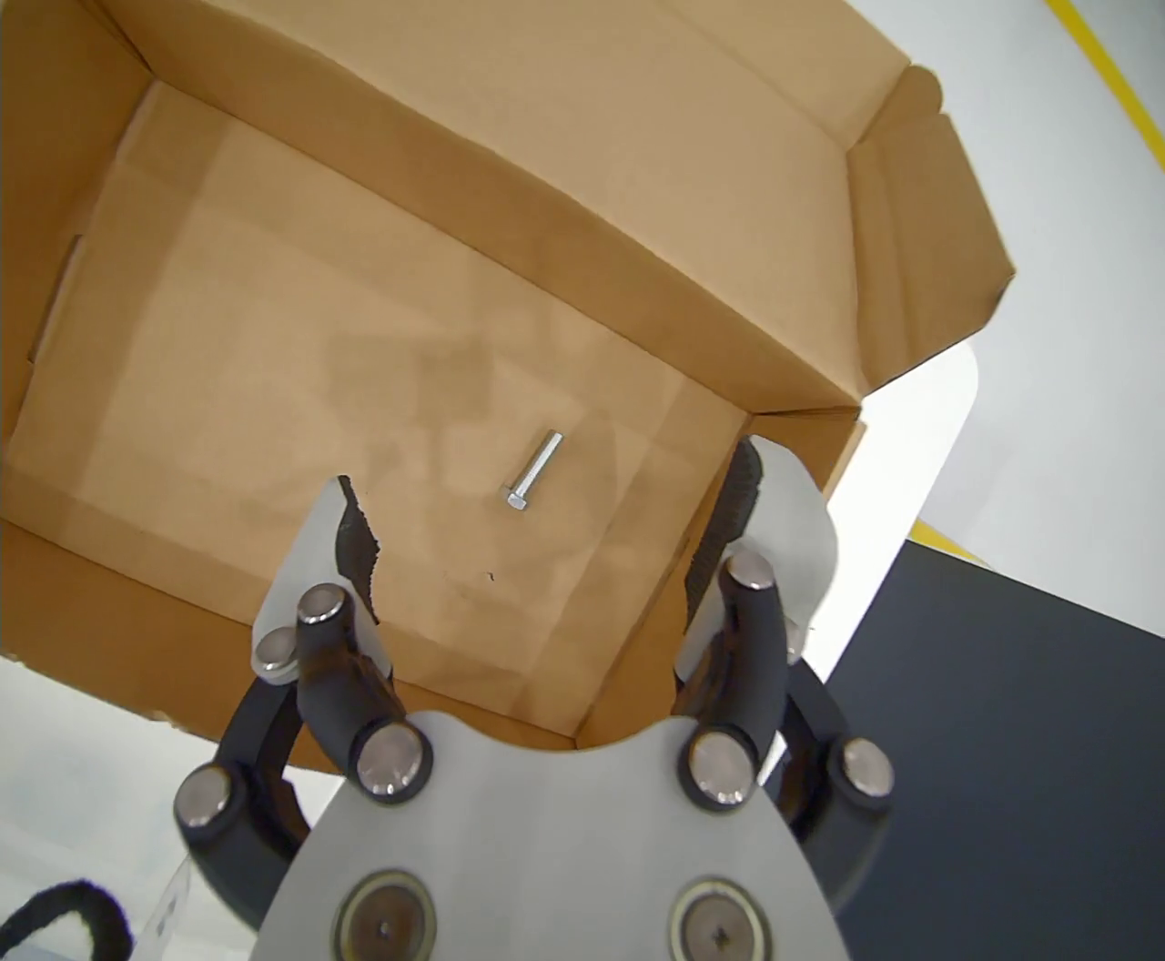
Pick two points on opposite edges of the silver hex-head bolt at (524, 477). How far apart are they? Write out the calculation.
True size ≈ 3.9 cm
Opposite edges: (510, 505), (549, 431)
Apparent size = √((549 − 510)² + (505 − 431)²) = 84 px
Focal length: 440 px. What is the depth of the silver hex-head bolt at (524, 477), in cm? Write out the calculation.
Depth = focal length × true size / apparent size = 440 × 3.9 / 84 = 20.4 cm
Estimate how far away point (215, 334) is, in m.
0.183
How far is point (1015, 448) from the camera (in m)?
1.199
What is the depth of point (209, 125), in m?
0.170
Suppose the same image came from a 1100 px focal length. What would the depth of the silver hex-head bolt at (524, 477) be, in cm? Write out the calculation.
Depth = focal length × true size / apparent size = 1100 × 3.9 / 84 = 51.1 cm
